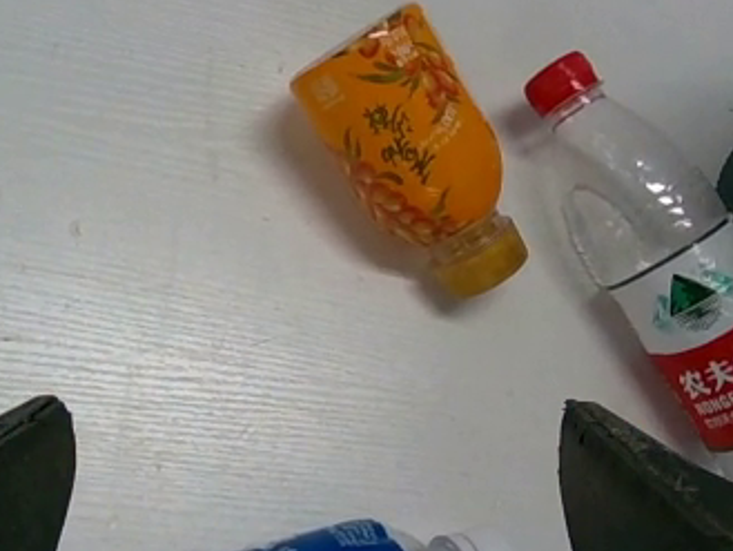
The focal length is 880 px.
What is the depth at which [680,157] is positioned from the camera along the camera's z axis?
39.5 centimetres

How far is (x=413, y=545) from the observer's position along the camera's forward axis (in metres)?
0.306

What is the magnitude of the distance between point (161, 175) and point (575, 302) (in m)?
0.201

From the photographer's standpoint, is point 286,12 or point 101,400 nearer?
point 101,400

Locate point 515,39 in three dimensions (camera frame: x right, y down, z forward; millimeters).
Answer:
(76, -120, 452)

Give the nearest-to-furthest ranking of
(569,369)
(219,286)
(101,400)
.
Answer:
(101,400) < (219,286) < (569,369)

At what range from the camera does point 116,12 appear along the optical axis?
0.381 metres

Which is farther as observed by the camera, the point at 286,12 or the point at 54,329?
the point at 286,12

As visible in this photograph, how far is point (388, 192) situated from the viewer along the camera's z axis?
0.350 m

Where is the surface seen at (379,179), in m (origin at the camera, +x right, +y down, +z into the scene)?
(0.005, -0.037, 0.348)

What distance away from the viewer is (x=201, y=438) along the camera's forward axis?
34.1 centimetres

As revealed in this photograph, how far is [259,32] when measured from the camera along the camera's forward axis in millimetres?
402

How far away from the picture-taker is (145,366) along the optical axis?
0.341 metres

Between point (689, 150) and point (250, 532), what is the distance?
0.999 ft

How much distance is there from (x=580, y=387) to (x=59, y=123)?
257mm

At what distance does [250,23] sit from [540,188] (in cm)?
15.8

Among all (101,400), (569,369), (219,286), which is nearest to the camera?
(101,400)

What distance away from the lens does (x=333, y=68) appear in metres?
0.337

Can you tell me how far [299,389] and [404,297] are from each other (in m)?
0.064

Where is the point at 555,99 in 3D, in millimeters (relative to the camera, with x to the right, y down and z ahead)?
(86, -79, 402)

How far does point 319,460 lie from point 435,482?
5.2 cm

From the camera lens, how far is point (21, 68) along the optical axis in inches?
14.14
